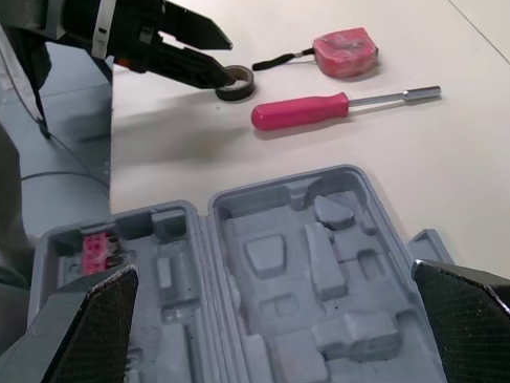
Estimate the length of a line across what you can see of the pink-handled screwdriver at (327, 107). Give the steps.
Actual size ~ 17.5 cm
Endpoints: (251, 119), (440, 91)
Apparent size = sqrt((440 - 251)**2 + (119 - 91)**2) = 191 px
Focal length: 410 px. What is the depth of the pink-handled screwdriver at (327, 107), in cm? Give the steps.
Distance from the camera = focal length * actual size / apparent size = 410 * 17.5 / 191 = 37.6 cm
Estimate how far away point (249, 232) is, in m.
0.301
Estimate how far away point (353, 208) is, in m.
0.303
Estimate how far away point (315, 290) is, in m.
0.266
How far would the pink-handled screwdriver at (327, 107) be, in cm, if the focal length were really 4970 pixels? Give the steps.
Distance from the camera = focal length * actual size / apparent size = 4970 * 17.5 / 191 = 455.4 cm
